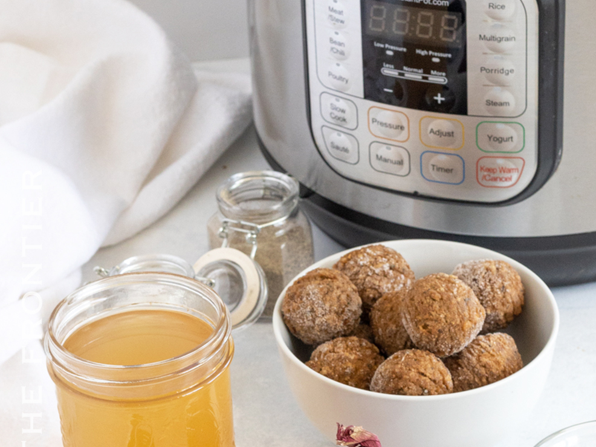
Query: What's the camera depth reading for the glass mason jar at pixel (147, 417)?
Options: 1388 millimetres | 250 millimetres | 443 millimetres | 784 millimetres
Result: 784 millimetres
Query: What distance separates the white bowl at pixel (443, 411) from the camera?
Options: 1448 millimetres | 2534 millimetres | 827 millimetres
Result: 827 millimetres
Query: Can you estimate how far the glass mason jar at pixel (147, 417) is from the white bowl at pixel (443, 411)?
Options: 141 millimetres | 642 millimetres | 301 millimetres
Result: 141 millimetres
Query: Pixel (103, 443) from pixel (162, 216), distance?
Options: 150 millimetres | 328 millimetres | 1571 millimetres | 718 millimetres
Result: 328 millimetres
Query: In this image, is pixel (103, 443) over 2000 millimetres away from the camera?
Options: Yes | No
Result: No
